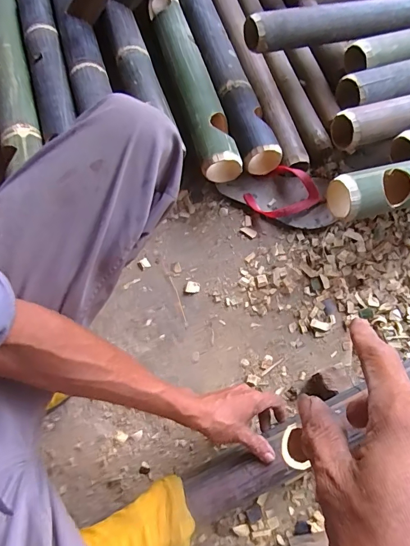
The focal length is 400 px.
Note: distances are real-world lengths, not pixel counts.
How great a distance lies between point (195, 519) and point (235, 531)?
8.7cm

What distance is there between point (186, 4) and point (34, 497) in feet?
2.655

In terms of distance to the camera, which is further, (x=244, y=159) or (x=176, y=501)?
(x=244, y=159)

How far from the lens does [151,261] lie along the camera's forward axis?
0.683 meters

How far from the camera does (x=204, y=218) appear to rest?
0.697 m

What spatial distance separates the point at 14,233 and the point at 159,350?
1.049 feet

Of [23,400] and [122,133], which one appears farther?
[23,400]

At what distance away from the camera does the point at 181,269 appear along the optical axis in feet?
2.213

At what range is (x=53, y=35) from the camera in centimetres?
78.8

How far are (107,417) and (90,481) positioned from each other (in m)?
0.082

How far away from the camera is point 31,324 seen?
354 millimetres

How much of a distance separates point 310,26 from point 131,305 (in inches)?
21.34

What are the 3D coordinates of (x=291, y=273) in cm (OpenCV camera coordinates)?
(14.4, -0.1, 65.0)

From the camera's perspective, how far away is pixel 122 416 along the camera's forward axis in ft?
2.021

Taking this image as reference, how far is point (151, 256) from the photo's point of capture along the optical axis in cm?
68.5

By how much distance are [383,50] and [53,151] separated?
56.2 centimetres

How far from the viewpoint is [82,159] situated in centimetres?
37.9

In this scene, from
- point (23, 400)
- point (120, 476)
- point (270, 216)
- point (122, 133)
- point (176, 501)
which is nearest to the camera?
point (122, 133)

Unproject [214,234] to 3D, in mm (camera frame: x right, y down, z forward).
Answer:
(19, -70, 685)

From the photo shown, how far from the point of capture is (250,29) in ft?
2.010

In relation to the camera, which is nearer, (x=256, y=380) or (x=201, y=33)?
(x=256, y=380)

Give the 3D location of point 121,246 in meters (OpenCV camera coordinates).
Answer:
(-0.082, -0.028, 0.405)

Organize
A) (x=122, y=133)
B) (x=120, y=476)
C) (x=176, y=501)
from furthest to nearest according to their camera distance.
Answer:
(x=120, y=476) → (x=176, y=501) → (x=122, y=133)
